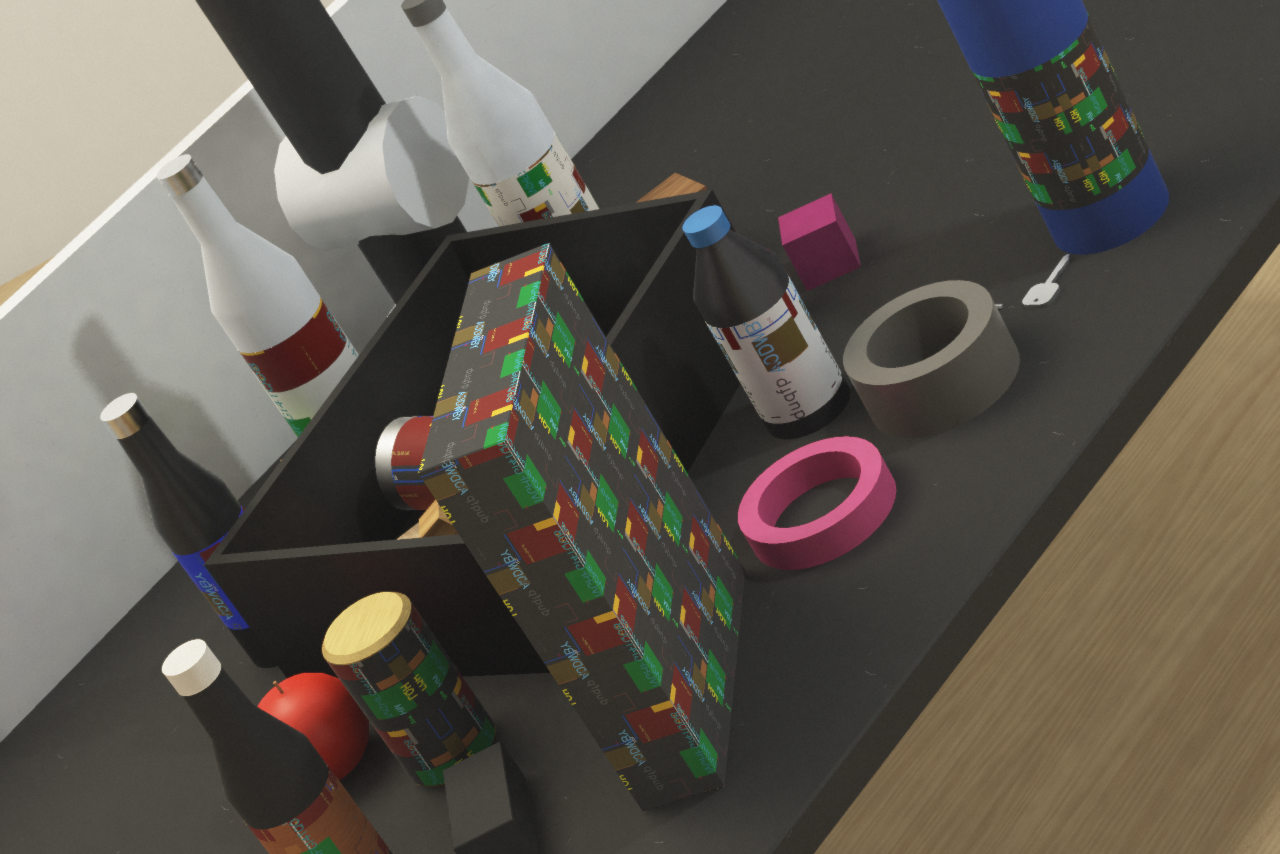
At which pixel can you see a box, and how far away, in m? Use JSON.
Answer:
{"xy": [589, 527], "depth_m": 1.598}

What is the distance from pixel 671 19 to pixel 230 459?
62.4 centimetres

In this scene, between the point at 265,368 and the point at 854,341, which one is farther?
the point at 265,368

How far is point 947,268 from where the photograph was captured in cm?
201.4

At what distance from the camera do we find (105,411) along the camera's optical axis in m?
1.938

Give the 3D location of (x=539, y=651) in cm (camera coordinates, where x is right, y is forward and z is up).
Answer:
(-5.9, 161.1, -13.2)

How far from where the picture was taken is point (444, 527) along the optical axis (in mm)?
1962

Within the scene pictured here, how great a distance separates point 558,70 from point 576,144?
70 mm

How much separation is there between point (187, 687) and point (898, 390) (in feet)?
1.728

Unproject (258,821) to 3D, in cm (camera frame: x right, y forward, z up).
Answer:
(-22.9, 164.1, -23.7)

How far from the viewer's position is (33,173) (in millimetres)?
4705

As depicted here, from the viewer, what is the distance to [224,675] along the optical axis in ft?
5.301

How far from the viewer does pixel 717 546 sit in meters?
1.794

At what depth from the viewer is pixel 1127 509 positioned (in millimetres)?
2776

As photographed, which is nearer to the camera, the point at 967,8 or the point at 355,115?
the point at 967,8

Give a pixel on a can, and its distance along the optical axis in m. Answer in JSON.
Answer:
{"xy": [407, 686], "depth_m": 1.754}

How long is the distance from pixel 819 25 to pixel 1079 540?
0.641 metres

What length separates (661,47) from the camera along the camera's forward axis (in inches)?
100.65

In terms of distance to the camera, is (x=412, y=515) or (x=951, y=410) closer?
(x=951, y=410)
